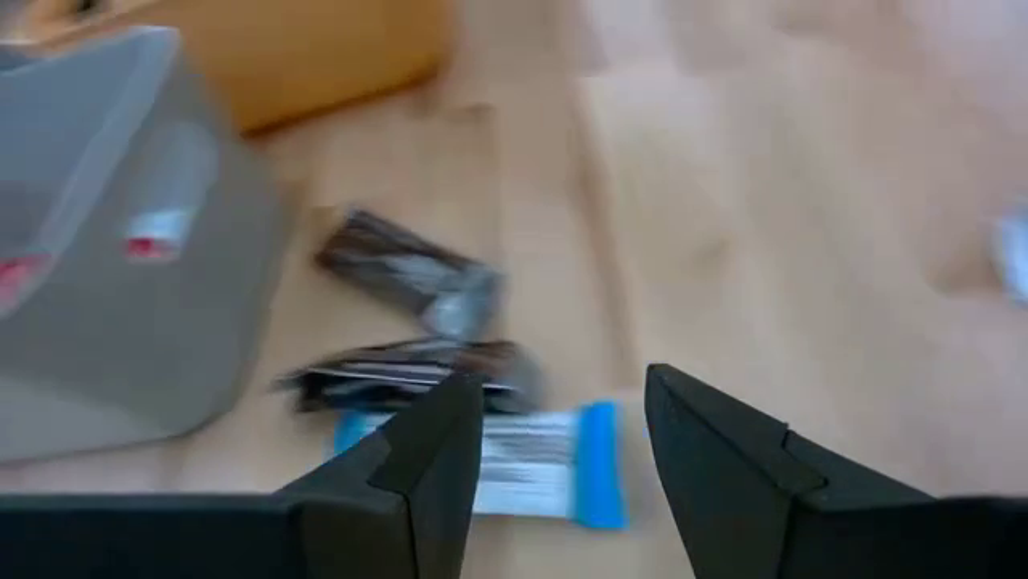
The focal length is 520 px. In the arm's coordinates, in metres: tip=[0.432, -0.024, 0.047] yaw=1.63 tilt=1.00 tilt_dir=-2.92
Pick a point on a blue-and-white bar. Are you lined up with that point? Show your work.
Blue-and-white bar: pixel (538, 467)
Where the gripper would land if lowered straight down: (593, 451)
Error right in the image ≈ -0.015 m
Error up in the image ≈ -0.003 m
Image right, in the arm's axes = (cos(yaw), sin(yaw)) = (cos(1.63), sin(1.63)) = (-0.059, 0.998)
Image up, in the arm's axes = (-sin(yaw), cos(yaw)) = (-0.998, -0.059)
Move = error right × image right + error up × image up = -0.015 × (-0.059, 0.998) + (-0.003) × (-0.998, -0.059) = (0.004, -0.015) m
New position = tip + move = (0.432, -0.024) + (0.004, -0.015) = (0.436, -0.039) m
Length of the move = √(0.004² + (-0.015)²) = 0.016 m
Lined up (within 0.02 m)? 0.016 < 0.02, so yes
